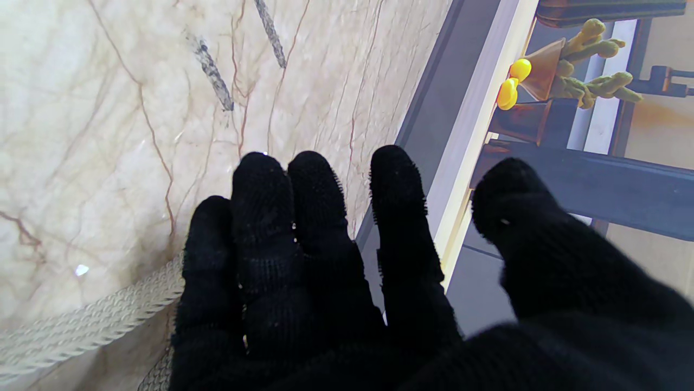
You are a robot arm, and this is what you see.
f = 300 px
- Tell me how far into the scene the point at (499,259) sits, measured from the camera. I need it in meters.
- 0.378 meters
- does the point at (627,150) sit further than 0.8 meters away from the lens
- No
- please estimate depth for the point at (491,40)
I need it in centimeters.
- 49.4 centimeters
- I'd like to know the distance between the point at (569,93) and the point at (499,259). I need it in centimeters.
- 25.7 centimeters
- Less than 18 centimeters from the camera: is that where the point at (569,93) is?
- No
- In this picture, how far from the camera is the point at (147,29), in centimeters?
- 13.0 centimeters
